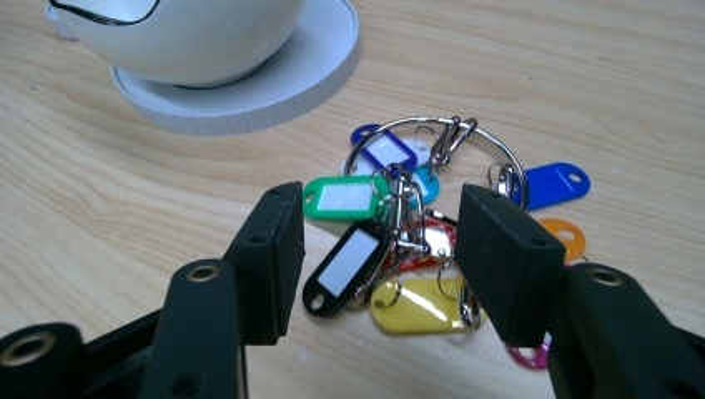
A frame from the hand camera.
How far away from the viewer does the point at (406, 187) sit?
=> About 166mm.
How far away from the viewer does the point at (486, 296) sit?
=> About 87mm.
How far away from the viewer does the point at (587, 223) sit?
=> About 169mm.
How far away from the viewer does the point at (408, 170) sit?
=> About 175mm.
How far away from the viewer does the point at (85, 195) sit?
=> About 194mm.
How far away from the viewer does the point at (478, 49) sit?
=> About 249mm.
